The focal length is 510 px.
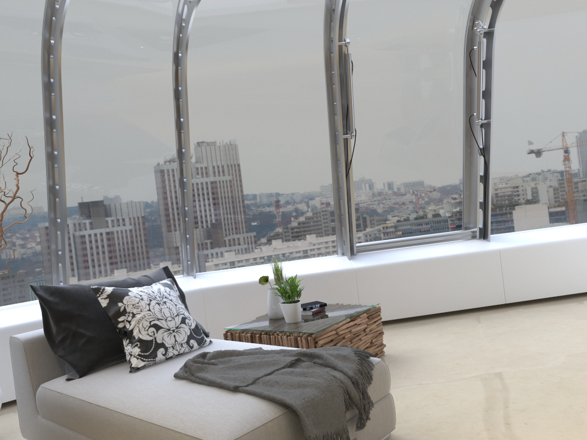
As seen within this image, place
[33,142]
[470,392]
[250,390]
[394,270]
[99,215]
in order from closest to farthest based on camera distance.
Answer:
[250,390] → [470,392] → [33,142] → [99,215] → [394,270]

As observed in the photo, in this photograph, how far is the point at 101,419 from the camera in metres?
2.46

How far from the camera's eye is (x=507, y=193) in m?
5.72

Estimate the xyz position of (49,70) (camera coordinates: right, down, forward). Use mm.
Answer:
(-2031, -1241, 4224)

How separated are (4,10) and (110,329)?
8.55ft

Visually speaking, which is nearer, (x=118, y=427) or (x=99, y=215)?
(x=118, y=427)

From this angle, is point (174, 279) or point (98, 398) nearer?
point (98, 398)

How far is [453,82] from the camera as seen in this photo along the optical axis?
5.30 meters

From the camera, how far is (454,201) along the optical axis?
566 cm

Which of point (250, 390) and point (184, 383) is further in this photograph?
point (184, 383)

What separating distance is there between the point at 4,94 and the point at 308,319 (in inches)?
119

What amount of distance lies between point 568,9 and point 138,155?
4.54 m

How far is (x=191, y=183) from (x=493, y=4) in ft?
11.0

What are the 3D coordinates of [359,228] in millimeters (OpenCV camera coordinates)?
(731, 92, 5616)

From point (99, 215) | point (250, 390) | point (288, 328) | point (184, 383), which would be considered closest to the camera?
point (250, 390)

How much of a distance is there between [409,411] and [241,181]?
9.97ft

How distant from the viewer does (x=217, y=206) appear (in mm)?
5353

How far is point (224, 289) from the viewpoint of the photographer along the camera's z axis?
504 centimetres

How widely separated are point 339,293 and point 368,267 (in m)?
0.40

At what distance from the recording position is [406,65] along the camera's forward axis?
5191 millimetres

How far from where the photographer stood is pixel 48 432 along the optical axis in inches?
114

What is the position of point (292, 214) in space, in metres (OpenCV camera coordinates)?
(-0.02, -0.06, 5.48)

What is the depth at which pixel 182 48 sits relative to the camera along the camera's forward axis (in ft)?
15.2
